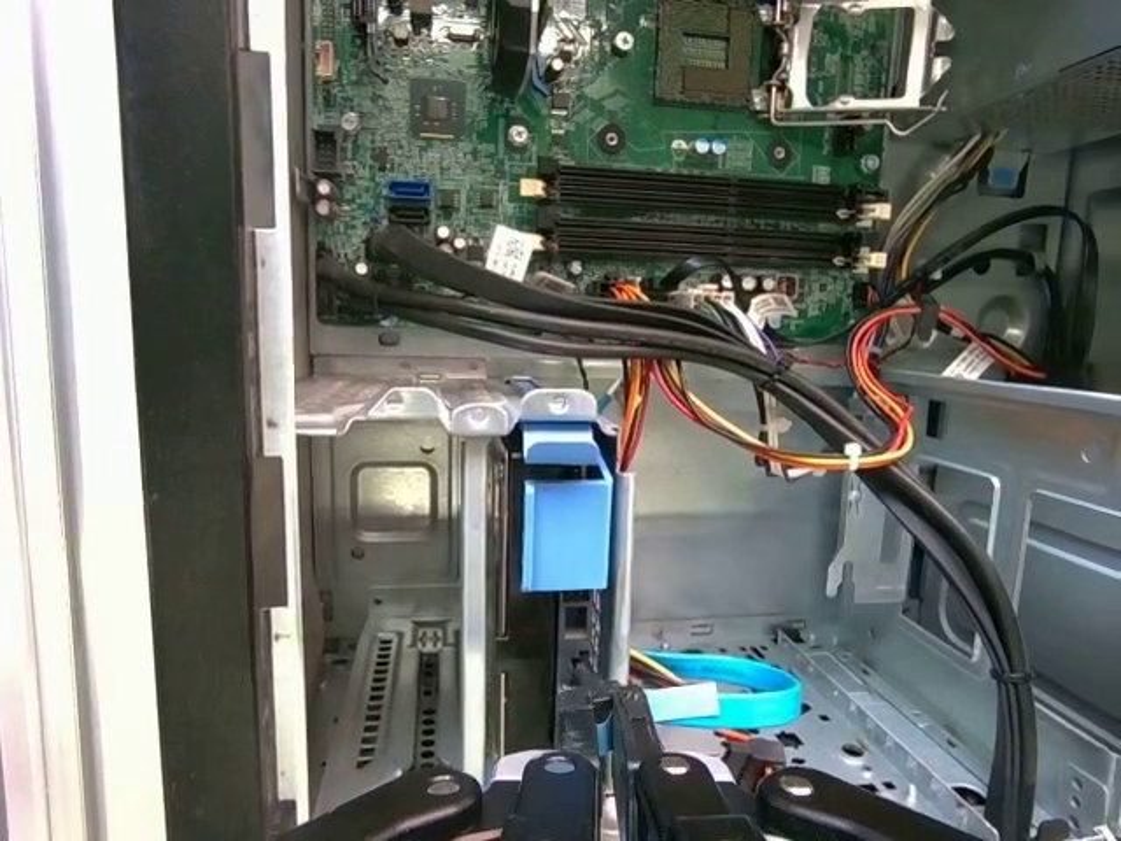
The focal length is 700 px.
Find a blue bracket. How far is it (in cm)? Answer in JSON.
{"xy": [566, 521], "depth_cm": 16.3}
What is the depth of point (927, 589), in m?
0.341
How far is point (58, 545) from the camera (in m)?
0.128
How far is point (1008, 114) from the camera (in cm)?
27.6
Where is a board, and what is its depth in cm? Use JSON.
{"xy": [368, 97], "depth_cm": 27.0}
